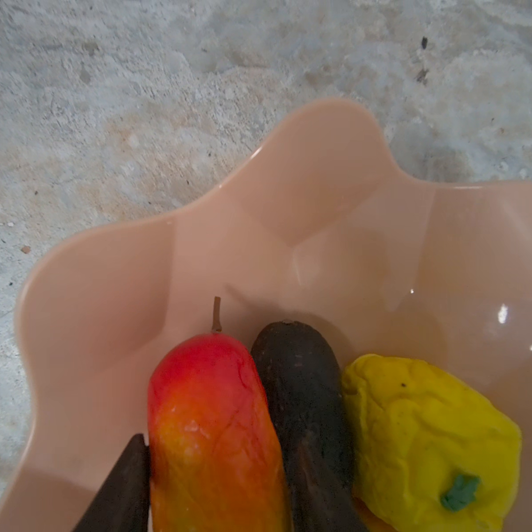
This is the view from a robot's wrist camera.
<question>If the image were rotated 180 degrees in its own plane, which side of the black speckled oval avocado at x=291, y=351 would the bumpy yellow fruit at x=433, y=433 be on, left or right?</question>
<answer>left</answer>
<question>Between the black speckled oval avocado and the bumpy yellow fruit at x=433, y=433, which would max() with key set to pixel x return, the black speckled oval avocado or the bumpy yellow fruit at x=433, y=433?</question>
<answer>the bumpy yellow fruit</answer>
